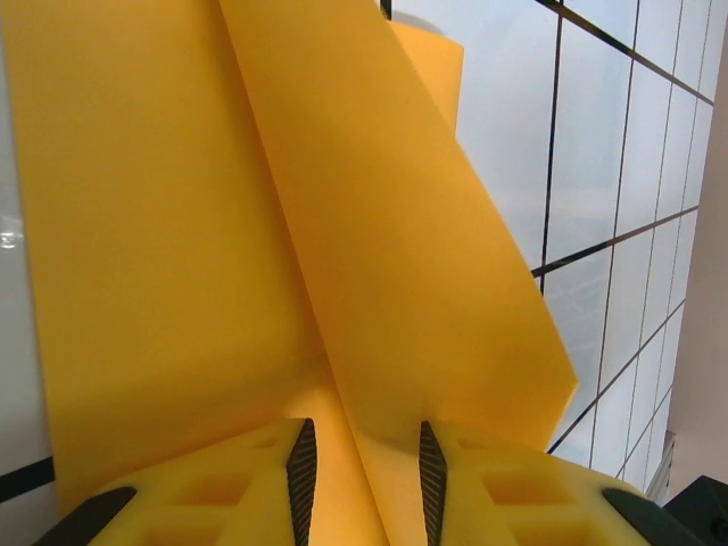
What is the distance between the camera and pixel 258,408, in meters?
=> 0.092 meters
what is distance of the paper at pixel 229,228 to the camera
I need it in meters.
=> 0.082 meters
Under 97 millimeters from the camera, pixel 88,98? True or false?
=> true
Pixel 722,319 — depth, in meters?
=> 0.533 meters
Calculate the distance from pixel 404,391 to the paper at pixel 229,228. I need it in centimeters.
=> 4.9 centimeters
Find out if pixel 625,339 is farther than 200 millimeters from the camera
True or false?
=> true
